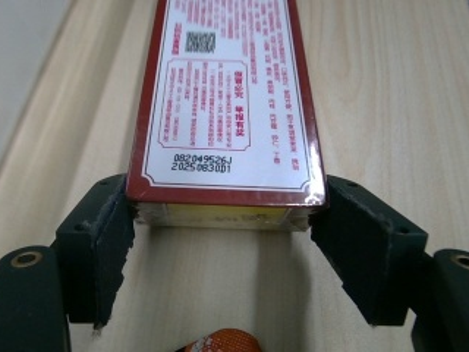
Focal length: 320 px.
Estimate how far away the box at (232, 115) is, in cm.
9.3
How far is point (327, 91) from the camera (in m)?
0.143
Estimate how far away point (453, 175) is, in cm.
12.7
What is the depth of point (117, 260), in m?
0.079
